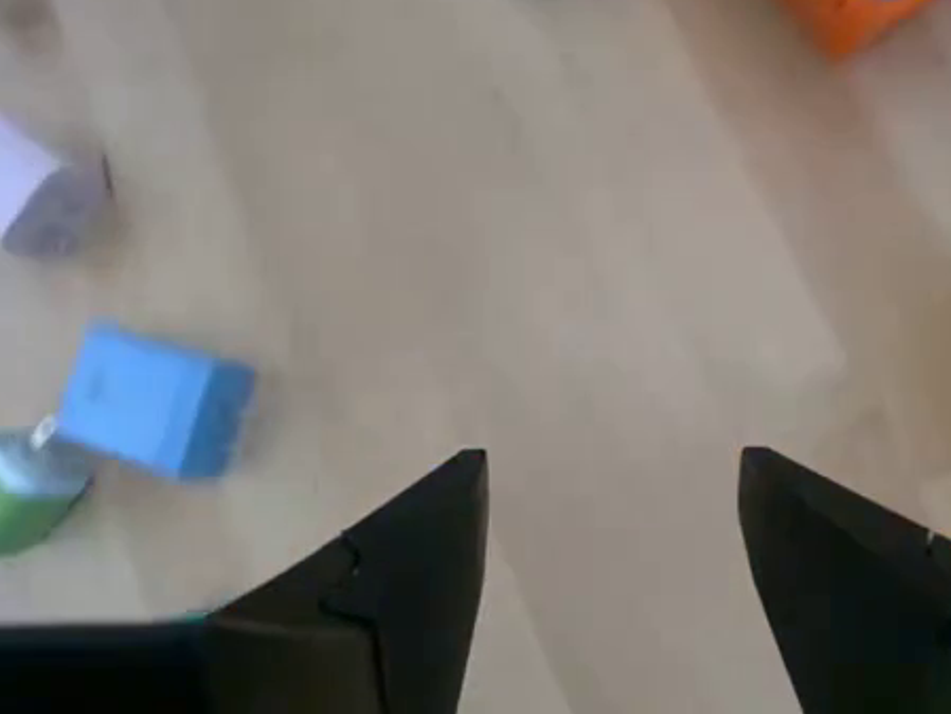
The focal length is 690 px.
Suppose the orange bin at (848, 26) gets flicked horizontally so it crosses the whole picture before leaving. Does it go left or right? left
Suppose the image were accidentally flipped left-to-right. On which side of centre would the orange bin at (848, 26) then be, right or left? left
